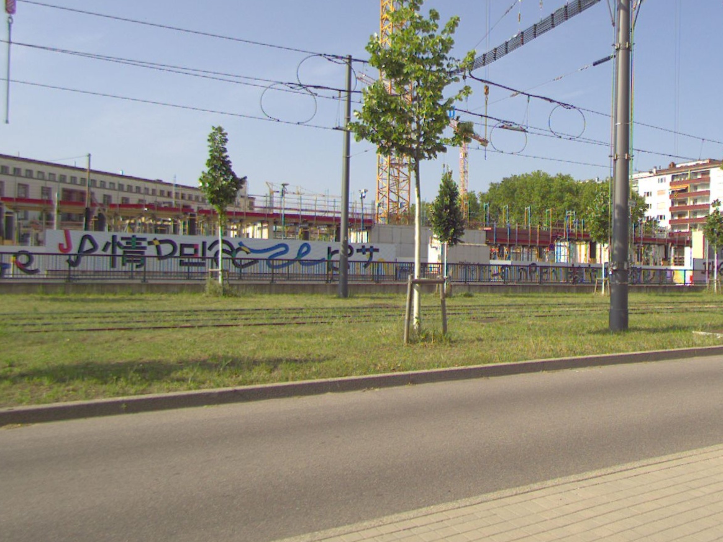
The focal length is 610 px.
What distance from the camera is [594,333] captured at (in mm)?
11124

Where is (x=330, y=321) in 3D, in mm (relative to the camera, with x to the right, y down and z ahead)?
(-666, 1128, 14344)

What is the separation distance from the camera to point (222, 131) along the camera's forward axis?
23954 millimetres

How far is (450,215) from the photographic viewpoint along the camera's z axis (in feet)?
90.6

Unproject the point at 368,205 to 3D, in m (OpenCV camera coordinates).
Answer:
(0.66, -4.94, 48.35)

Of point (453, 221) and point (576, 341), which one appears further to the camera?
point (453, 221)

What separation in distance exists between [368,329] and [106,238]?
2661cm

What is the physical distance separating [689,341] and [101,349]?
9.20 meters

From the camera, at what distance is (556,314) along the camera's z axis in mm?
17318

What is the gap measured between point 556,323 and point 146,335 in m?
9.22

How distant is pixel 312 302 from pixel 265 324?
273 inches

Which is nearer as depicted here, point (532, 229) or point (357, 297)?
point (357, 297)

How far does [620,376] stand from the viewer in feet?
24.4

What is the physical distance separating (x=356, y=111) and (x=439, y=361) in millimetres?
4125

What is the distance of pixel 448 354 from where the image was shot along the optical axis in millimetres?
8474

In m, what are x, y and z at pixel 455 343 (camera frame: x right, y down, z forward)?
(1.53, 1.11, 9.78)

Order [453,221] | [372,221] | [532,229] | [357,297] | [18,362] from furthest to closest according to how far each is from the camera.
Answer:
[532,229]
[372,221]
[453,221]
[357,297]
[18,362]

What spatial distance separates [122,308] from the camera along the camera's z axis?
16.4 meters

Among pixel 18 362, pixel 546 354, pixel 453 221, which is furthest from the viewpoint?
pixel 453 221

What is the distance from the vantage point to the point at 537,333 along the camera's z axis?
1132cm

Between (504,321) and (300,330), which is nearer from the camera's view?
(300,330)

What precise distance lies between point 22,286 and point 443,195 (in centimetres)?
1646

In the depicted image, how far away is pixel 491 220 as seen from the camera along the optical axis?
2550 inches
